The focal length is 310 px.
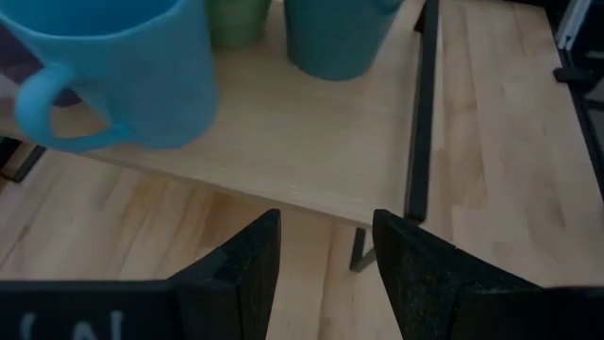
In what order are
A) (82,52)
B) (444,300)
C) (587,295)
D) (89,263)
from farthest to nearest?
(89,263), (82,52), (444,300), (587,295)

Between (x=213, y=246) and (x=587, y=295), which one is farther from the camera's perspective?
(x=213, y=246)

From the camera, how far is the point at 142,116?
16.9 centimetres

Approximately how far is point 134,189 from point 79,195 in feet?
0.191

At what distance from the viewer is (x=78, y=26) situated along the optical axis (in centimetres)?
16.6

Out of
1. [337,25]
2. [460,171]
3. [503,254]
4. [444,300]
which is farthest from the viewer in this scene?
[460,171]

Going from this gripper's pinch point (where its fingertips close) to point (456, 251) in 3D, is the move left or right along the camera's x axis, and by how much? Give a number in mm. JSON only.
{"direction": "right", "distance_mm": 27}

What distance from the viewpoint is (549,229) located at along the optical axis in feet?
1.189

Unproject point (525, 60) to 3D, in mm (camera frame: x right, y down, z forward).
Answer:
(361, -183, 493)

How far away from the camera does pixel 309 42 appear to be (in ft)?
0.721

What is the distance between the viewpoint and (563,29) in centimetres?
51.6

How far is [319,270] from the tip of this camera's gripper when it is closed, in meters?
0.227

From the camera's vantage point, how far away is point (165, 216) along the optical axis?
0.334m

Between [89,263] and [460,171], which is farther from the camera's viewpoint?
[460,171]

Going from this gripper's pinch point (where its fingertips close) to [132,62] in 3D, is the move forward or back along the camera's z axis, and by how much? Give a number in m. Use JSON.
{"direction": "forward", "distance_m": 0.024}

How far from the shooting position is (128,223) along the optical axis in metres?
0.327

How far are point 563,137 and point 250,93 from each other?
17.76 inches

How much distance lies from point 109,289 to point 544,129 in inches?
21.38

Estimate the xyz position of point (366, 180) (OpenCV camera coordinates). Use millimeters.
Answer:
(42, 5, 206)

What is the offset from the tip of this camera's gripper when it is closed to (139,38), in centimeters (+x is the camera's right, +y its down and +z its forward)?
(-7.9, -7.5, 1.6)

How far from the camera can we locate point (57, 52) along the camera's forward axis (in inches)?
4.85

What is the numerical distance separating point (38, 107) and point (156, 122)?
58 millimetres

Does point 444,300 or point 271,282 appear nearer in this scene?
point 444,300

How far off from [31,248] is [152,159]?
22.3 centimetres

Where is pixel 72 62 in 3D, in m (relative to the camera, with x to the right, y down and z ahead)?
(-0.098, -0.047, 0.127)

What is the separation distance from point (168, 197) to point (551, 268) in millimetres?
439

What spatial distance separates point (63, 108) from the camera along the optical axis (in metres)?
0.216
